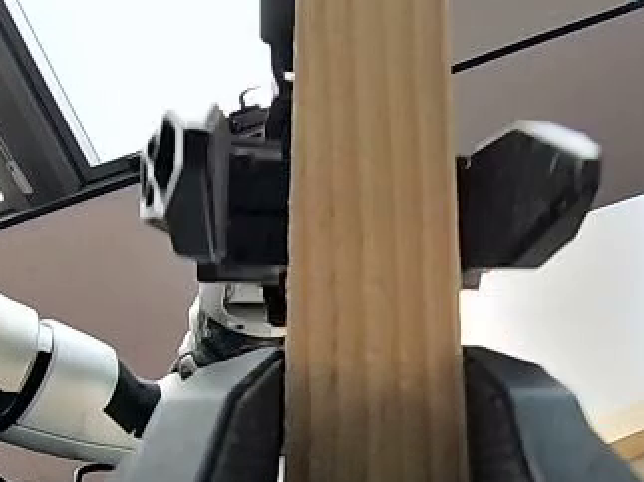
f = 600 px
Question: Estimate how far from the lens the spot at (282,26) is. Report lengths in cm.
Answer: 18.5 cm.

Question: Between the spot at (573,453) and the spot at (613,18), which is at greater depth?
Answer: The spot at (613,18).

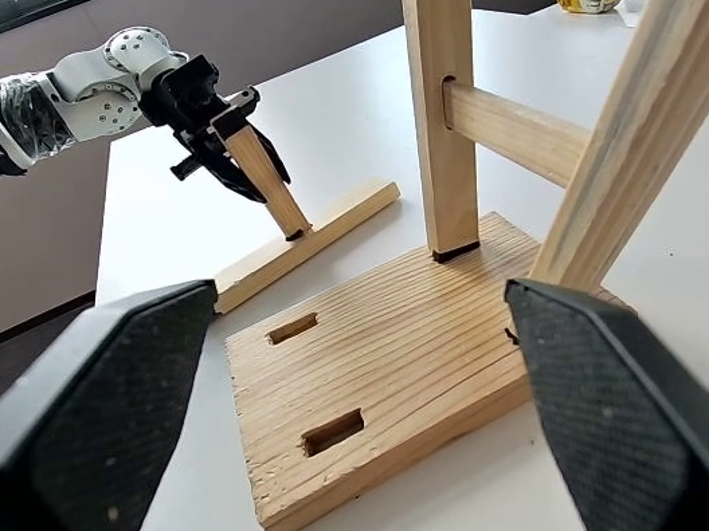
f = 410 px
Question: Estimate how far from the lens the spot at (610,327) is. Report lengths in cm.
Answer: 6.4 cm.

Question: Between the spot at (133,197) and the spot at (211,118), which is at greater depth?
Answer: The spot at (133,197).

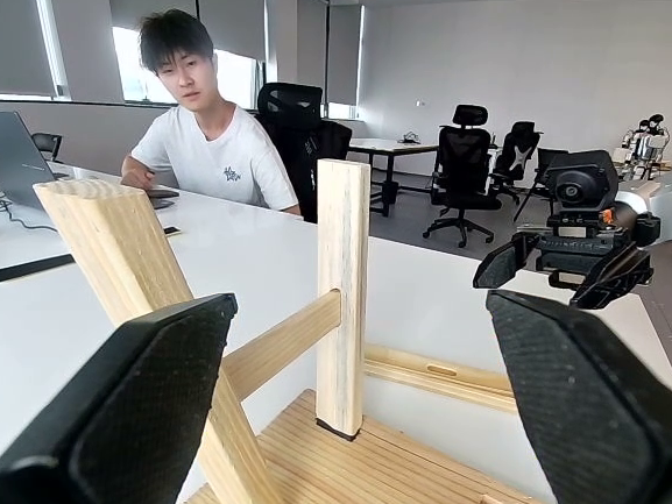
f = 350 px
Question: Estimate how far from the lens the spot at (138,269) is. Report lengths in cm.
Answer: 12.6 cm.

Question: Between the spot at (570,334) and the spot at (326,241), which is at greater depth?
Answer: The spot at (326,241).

